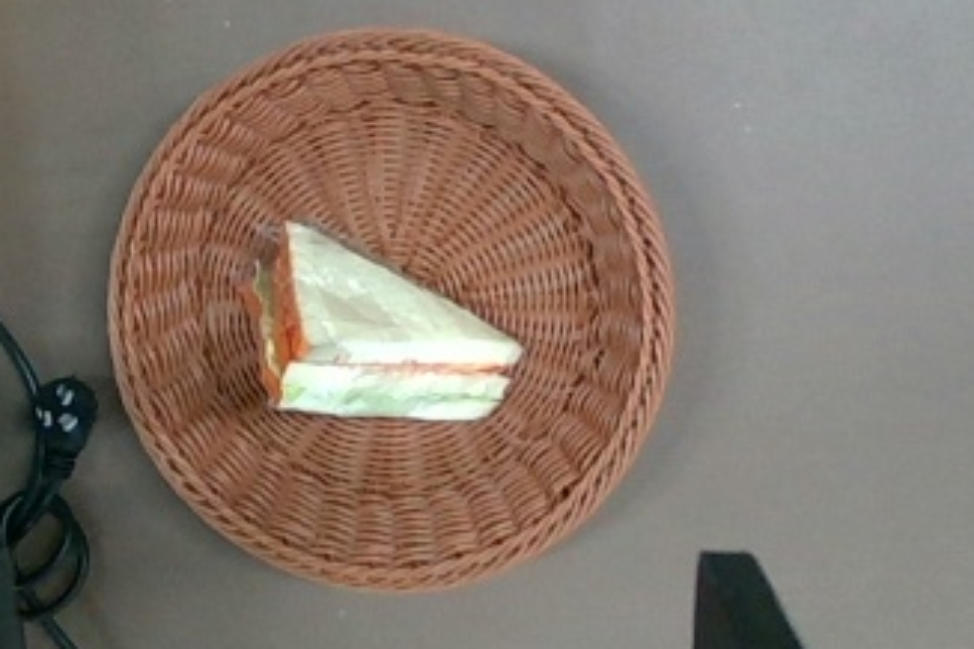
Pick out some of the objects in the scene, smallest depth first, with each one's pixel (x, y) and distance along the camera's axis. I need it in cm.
sandwich: [344, 334]; 53.2 cm
brown wicker basket: [457, 162]; 62.4 cm

